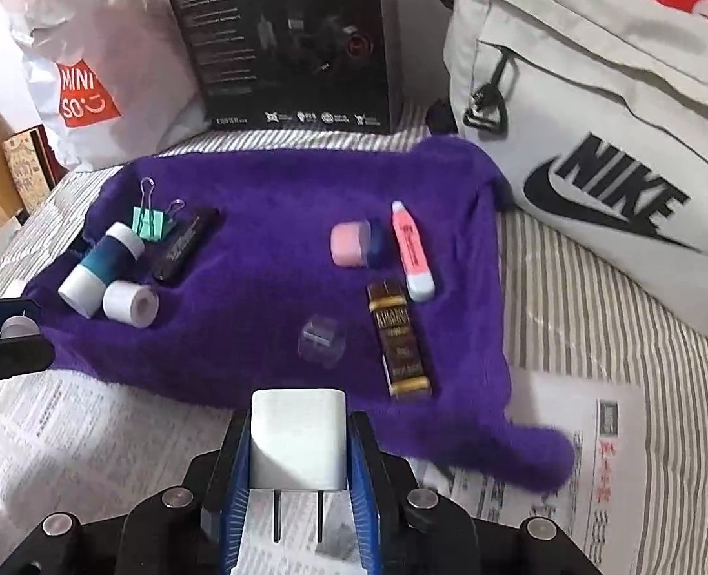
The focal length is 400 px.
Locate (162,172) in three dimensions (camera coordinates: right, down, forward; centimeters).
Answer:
(-17.8, -11.4, 33.7)

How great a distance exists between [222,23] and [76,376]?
34.7 cm

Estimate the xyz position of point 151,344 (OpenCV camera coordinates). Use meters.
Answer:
(-0.136, 0.038, 0.241)

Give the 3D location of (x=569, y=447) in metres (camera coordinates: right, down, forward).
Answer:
(0.111, 0.076, 0.166)

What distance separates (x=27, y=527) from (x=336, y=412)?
240mm

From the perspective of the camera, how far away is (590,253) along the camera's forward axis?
0.900ft

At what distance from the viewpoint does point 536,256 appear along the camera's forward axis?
277mm

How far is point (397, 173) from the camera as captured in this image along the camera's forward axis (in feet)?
0.990

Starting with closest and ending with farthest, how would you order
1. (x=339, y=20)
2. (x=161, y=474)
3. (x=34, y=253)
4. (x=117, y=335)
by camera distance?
(x=161, y=474)
(x=117, y=335)
(x=339, y=20)
(x=34, y=253)

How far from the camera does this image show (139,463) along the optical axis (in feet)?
0.636

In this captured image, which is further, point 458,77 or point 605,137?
point 458,77

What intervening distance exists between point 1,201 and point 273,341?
88.1 cm

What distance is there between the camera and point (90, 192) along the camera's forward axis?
0.390m

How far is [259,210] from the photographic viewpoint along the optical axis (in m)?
0.319

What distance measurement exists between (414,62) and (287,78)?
0.146m

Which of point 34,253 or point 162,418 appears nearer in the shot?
point 162,418

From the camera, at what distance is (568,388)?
8.03 inches

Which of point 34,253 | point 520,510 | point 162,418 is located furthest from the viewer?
point 34,253

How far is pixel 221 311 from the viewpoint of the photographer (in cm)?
25.5

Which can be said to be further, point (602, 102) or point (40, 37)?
point (40, 37)

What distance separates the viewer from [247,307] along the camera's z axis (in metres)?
0.256

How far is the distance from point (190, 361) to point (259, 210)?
14.3cm

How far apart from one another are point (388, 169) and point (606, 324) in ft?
0.651
